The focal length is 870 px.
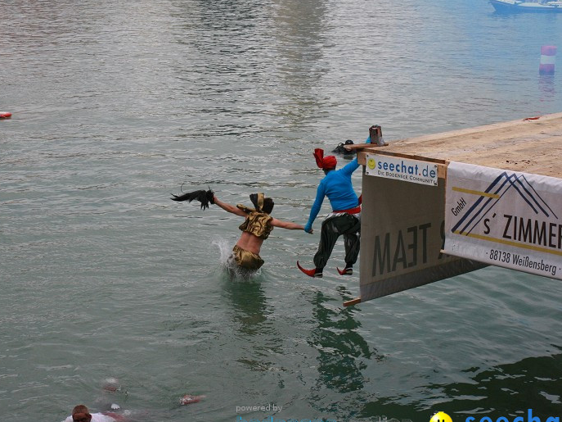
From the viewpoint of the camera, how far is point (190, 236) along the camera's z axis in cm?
1855

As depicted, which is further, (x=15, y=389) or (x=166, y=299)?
(x=166, y=299)

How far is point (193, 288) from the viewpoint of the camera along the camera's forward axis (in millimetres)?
15817

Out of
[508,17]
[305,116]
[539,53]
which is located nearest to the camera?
[305,116]

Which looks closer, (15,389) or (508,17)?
(15,389)

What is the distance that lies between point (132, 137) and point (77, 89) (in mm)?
8184

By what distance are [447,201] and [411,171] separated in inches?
24.8

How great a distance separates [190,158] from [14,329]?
36.2 ft

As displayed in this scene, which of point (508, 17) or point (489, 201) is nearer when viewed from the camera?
point (489, 201)

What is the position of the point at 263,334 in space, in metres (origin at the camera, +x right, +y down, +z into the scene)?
(-0.29, 2.00, 14.13)

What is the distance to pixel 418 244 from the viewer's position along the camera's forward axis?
14.4m

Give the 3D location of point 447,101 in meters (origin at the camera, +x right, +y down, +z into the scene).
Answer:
(6.30, -4.16, 33.28)

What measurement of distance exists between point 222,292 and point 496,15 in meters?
56.2

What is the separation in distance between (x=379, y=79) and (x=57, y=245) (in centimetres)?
2245

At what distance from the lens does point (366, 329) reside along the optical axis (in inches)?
569

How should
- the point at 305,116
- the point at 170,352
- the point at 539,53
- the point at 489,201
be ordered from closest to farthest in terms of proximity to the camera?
the point at 489,201 → the point at 170,352 → the point at 305,116 → the point at 539,53

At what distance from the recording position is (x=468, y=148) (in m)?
12.5

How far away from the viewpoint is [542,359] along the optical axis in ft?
45.2

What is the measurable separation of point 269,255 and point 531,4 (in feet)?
191

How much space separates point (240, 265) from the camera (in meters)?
15.8

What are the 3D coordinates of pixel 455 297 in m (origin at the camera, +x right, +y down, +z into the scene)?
(3.13, 1.56, 15.79)

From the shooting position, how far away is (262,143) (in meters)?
26.1

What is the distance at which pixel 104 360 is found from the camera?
43.3 ft
